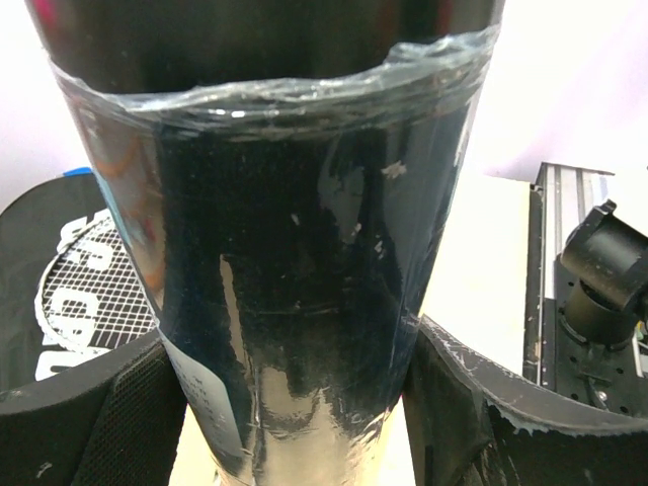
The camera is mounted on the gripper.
which is nearer, the spot at (290,466) or the spot at (22,337)
Reply in plain English.
Answer: The spot at (290,466) is closest.
Pick the farther one: the spot at (508,229) or the spot at (451,154). Reply in plain English.
Answer: My answer is the spot at (508,229).
the depth at the spot at (4,142) in meters? Reply in plain English.
Answer: Somewhere near 0.608 meters.
The spot at (588,62) or the spot at (501,327): which one is nearer the camera? Reply in plain English.
Answer: The spot at (501,327) is closer to the camera.
